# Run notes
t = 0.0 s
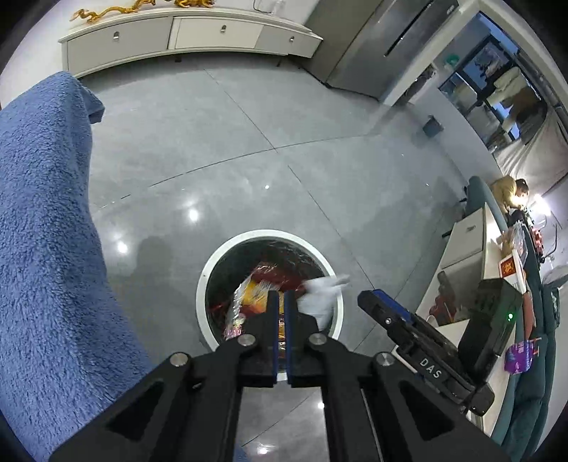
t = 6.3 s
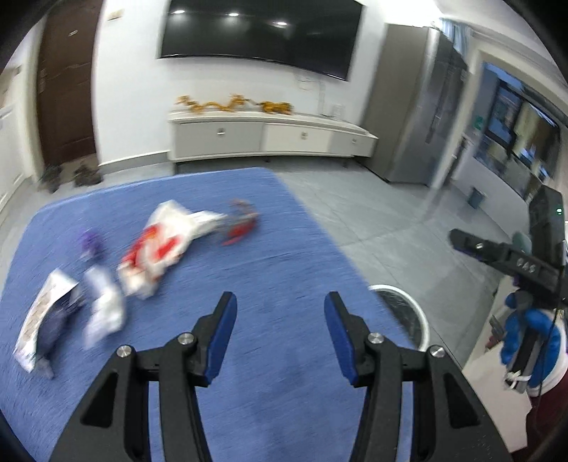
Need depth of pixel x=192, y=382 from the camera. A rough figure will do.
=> 6 centimeters
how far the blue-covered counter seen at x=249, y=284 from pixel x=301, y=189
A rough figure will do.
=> 125 centimeters
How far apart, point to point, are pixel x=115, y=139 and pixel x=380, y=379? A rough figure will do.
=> 182 centimeters
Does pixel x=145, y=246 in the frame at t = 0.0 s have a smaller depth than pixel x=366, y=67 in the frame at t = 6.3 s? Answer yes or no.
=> yes
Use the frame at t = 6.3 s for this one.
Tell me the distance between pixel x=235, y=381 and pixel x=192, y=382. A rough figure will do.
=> 14 centimeters
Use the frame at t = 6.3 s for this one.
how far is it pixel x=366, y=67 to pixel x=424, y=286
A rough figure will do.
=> 202 centimeters
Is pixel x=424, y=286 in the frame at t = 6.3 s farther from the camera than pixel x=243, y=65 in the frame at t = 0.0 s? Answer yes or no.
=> no
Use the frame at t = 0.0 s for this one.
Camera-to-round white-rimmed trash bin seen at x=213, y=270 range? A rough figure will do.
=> 31 centimeters
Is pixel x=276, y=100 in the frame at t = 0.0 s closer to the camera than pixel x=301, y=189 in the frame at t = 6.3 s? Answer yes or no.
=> yes
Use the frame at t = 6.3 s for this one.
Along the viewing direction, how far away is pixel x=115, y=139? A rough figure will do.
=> 113 centimeters
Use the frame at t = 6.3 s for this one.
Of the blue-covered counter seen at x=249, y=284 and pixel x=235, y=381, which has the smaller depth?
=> pixel x=235, y=381
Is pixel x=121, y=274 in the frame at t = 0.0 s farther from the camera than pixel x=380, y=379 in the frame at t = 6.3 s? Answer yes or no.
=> yes
